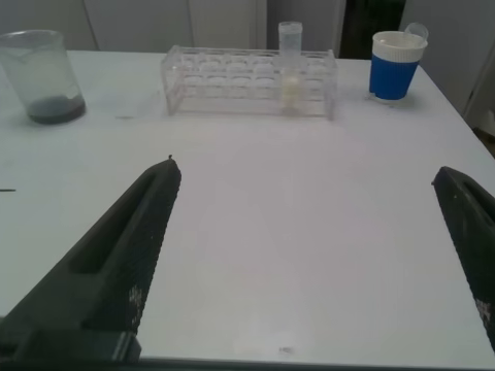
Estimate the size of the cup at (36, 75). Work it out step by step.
Physical size ≈ 12.1 cm
Opposite edges: (22, 31), (53, 123)
Size in the image = √((53 − 22)² + (123 − 31)²) = 97 px
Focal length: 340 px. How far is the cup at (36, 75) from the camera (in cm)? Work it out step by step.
Depth = focal length × physical size ÷ size in the image = 340 × 12.1 ÷ 97 = 42.4 cm
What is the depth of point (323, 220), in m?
0.334
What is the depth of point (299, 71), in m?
0.468
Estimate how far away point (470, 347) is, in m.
0.243
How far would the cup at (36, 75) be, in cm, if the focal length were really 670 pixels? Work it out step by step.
Depth = focal length × physical size ÷ size in the image = 670 × 12.1 ÷ 97 = 83.6 cm
